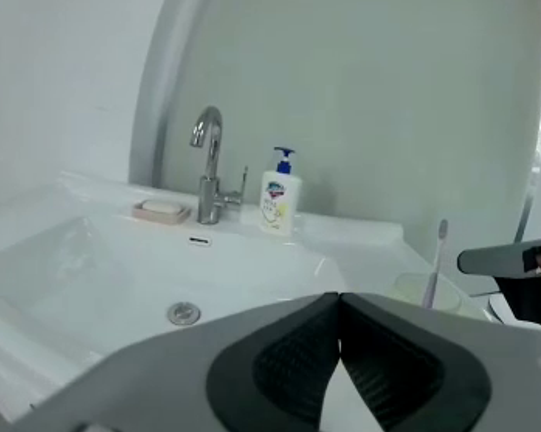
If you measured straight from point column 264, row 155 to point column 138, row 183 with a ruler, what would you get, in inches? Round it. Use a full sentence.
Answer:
The distance from point column 264, row 155 to point column 138, row 183 is 15 in.
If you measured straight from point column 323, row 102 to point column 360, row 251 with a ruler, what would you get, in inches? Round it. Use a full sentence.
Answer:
The distance from point column 323, row 102 to point column 360, row 251 is 18 in.
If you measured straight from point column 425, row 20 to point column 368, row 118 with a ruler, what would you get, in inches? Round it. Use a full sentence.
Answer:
The distance from point column 425, row 20 to point column 368, row 118 is 18 in.
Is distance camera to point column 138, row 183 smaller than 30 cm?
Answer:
No
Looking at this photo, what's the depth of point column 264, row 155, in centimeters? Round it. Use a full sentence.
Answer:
From the lens, point column 264, row 155 is about 70 cm away.
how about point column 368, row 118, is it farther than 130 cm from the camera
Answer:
No
